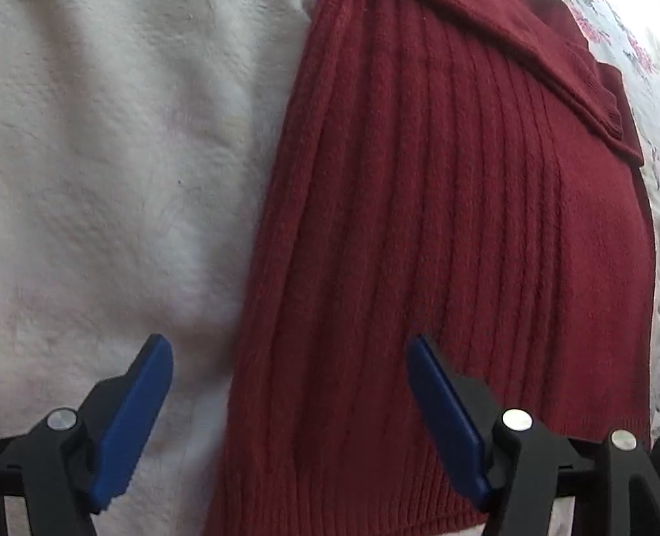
### Depth to the white bedspread near (25, 138), please.
Options: 70 millimeters | 125 millimeters
125 millimeters

### Is the spot at pixel (340, 247) further back in the scene than the spot at pixel (30, 364)?
Options: Yes | No
Yes

### Distance between the spot at pixel (30, 364) and the white bedspread near (25, 138) please
Options: 54 millimeters | 31 millimeters | 18 millimeters | 93 millimeters
93 millimeters

### Tell me which of the spot at pixel (162, 351) and the spot at pixel (405, 416) sits nearer to the lens.
Options: the spot at pixel (405, 416) | the spot at pixel (162, 351)
the spot at pixel (162, 351)

### Am I right that the spot at pixel (597, 374) is closer to the camera than the spot at pixel (448, 350), or not?
Options: No | Yes
No

### Checking: how far is the spot at pixel (448, 350) from the spot at pixel (274, 271)?
Options: 212 millimeters | 50 millimeters | 103 millimeters
103 millimeters

